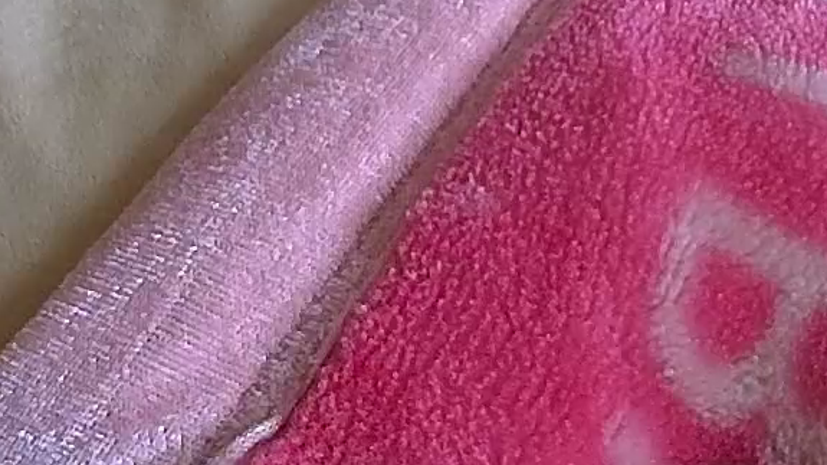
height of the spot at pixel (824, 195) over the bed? 16 mm.
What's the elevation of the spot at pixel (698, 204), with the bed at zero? 15 mm.
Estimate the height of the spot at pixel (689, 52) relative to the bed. 18 mm.
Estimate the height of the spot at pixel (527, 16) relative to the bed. 16 mm.
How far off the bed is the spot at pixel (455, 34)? 16 mm.
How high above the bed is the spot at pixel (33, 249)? 0 mm.
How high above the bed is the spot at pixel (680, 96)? 17 mm.
